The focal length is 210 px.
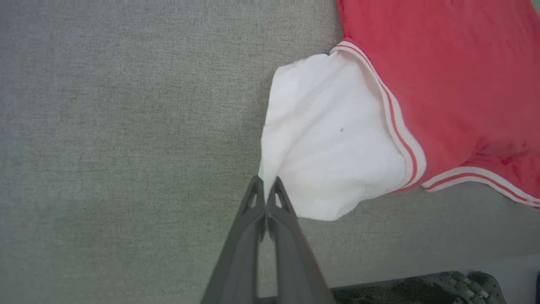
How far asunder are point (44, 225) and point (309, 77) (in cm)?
20.0

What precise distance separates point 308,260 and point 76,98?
0.567ft

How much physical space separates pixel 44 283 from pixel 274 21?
241 mm

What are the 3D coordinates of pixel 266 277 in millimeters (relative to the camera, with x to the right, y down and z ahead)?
(-1, 98, 152)

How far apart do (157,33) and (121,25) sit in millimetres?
27

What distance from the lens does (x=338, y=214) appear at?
0.14 meters

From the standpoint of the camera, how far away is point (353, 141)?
5.48 inches

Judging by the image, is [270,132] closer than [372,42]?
Yes

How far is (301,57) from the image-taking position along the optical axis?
0.16m

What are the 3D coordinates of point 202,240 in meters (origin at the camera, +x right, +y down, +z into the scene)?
(-0.045, 0.064, 0.139)

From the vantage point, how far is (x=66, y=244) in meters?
0.13

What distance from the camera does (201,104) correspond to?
0.477 ft

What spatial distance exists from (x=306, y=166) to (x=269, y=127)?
3.4 centimetres

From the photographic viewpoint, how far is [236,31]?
0.510 feet

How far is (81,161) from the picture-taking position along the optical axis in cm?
13.1

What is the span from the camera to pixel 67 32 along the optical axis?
0.456 ft

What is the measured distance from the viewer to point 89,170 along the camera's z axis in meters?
0.13

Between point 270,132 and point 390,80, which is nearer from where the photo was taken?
point 270,132

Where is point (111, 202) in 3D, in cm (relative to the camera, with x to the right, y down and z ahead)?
(-10.2, 3.6, 13.2)

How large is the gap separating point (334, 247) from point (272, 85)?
0.420ft
